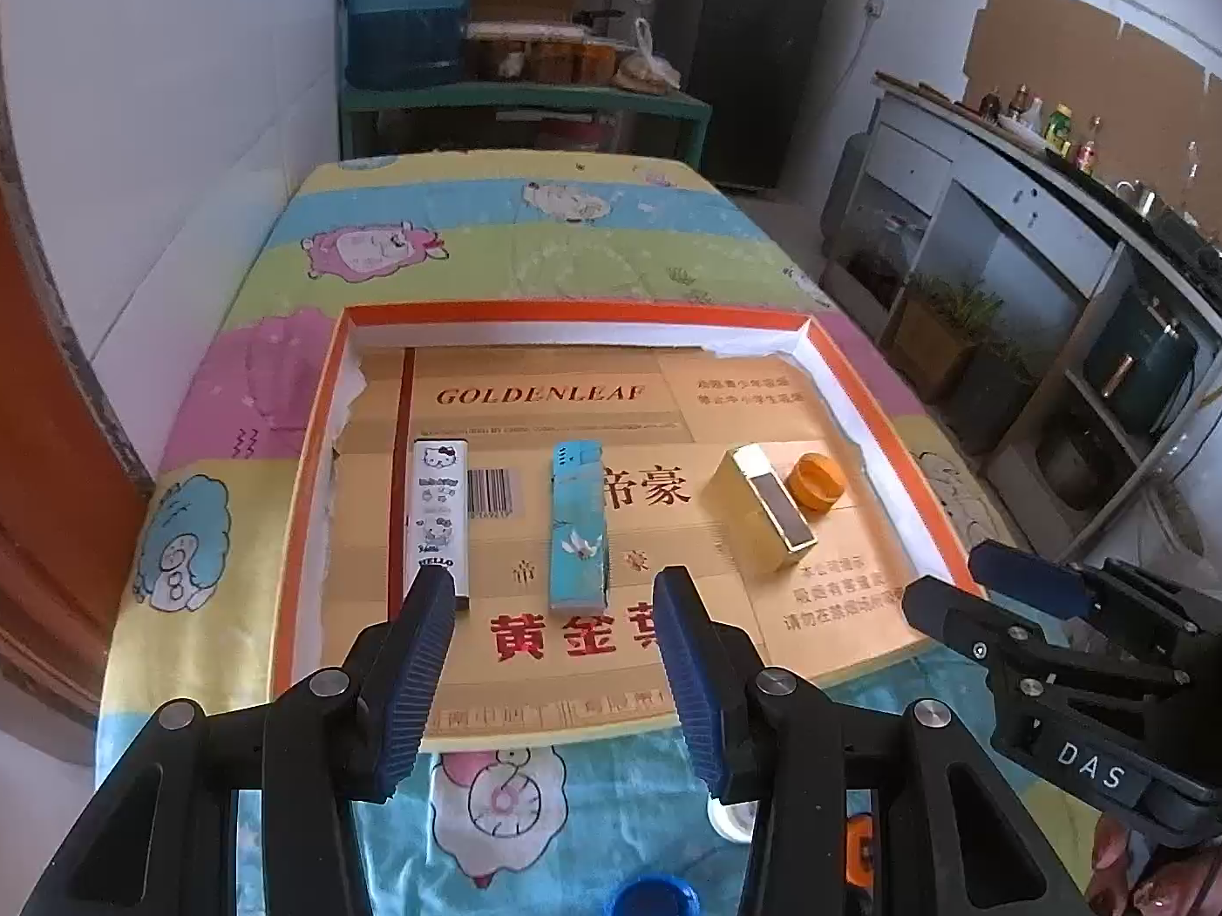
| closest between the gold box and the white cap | The white cap. |
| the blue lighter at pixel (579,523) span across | 1 inch. |
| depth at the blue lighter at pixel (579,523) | 9 inches. |
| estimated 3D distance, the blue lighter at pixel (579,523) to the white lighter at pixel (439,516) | 2 inches. |
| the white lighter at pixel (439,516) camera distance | 8 inches. |
